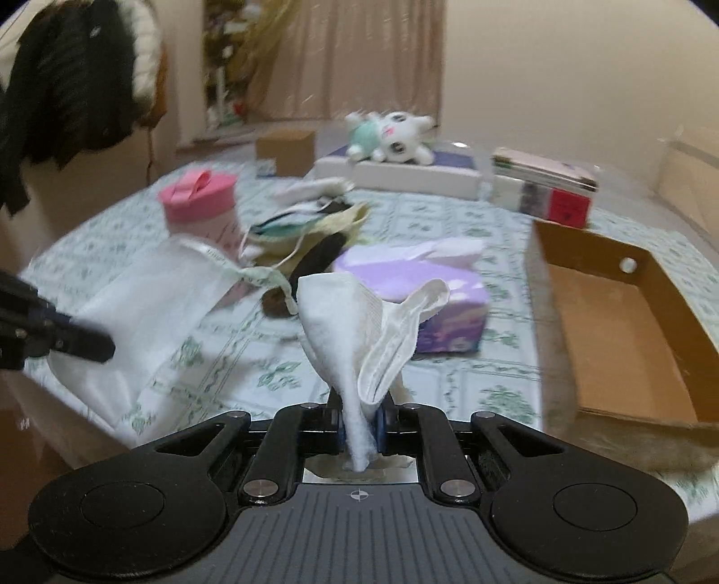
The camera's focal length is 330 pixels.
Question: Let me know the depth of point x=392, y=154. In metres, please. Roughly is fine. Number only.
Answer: 0.65

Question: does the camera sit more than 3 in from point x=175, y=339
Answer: Yes

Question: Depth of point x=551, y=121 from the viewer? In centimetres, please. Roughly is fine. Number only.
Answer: 115

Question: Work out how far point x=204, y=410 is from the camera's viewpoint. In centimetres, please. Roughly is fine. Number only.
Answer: 24

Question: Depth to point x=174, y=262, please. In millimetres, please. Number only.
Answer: 197

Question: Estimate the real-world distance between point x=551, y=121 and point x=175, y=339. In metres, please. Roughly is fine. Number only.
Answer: 1.63

